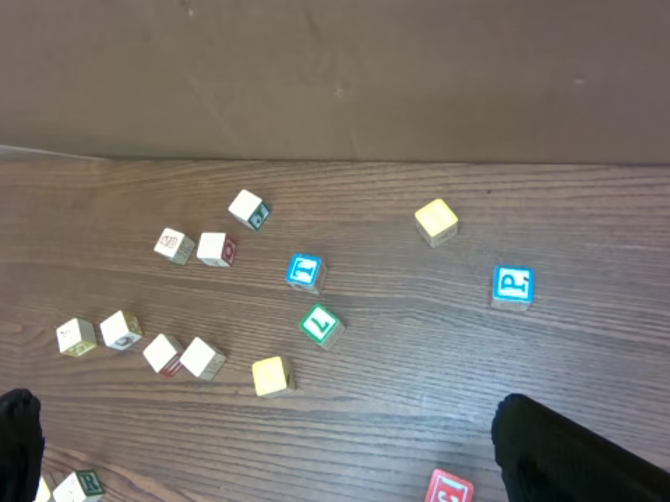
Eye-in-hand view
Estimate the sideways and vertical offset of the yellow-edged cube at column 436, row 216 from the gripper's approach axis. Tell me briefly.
It's 148 mm right and 79 mm down.
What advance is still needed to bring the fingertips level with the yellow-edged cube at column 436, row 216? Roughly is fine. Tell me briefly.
About 334 mm, forward only.
